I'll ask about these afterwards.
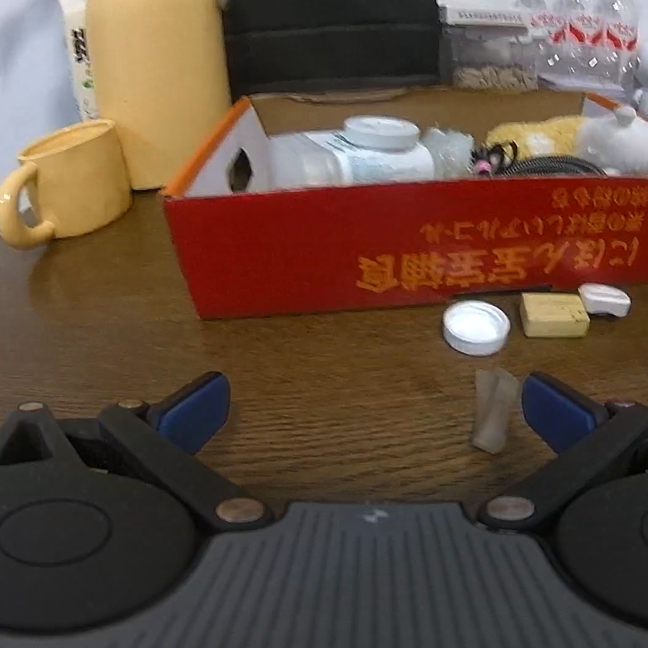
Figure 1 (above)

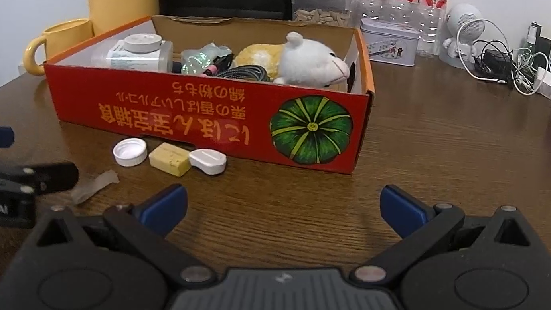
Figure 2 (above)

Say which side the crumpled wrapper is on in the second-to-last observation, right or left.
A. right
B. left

A. right

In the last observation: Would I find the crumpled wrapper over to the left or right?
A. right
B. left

B. left

